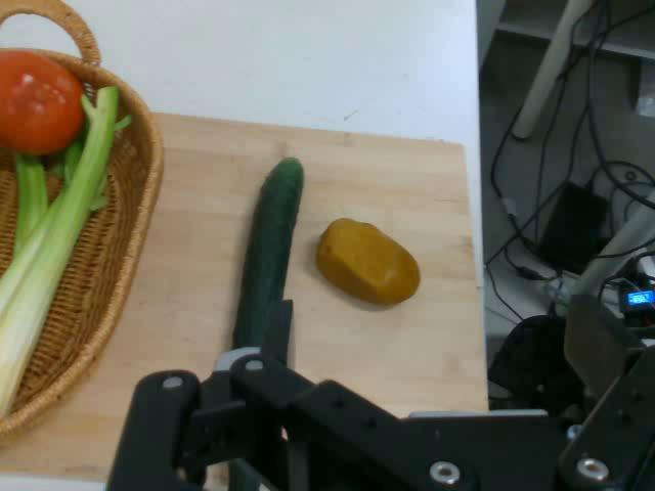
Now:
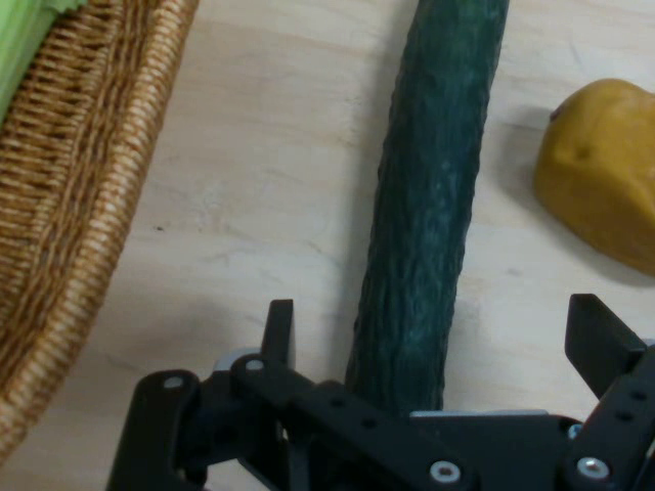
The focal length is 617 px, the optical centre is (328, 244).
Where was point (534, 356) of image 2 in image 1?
[323, 345]
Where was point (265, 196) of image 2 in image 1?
[191, 285]
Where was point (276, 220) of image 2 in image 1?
[197, 295]
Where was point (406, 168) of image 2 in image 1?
[253, 262]
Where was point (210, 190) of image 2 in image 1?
[164, 284]
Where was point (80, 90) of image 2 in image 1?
[101, 244]
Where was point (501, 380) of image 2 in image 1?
[307, 356]
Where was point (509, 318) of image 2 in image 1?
[310, 329]
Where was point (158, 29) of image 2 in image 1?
[141, 214]
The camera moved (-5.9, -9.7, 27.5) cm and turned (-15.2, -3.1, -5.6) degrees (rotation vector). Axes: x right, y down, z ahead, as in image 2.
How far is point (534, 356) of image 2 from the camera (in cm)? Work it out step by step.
Match in image 1: (323, 345)
Lens distortion: small
Corrected for the turn = (323, 345) rotated by (15.2, 3.1, 5.6) degrees = (355, 181)
Disparity in x = 355 - 534 = -179 px
Pixels from centre = 355 - 328 = 27 px
Depth = (focal length × move right - pixels from centre × move ahead) / disparity = (617 × (-5.9) - 27 × 27.5) / (-179) = (-3640.3 - 742.5) / (-179) = -4382.8 / (-179) = 24.5 cm
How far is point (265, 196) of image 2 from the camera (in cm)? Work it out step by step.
Match in image 1: (191, 285)
Lens distortion: small
Corrected for the turn = (191, 285) rotated by (15.2, 3.1, 5.6) degrees = (228, 108)
Disparity in y = 108 - 196 = -88 px
Pixels from centre = 108 - 244 = -136 px
Depth = (focal length × move down - pixels from centre × move ahead) / disparity = (617 × (-9.7) - (-136) × 27.5) / (-88) = (-5984.9 - (-3740)) / (-88) = -2244.9 / (-88) = 25.5 cm
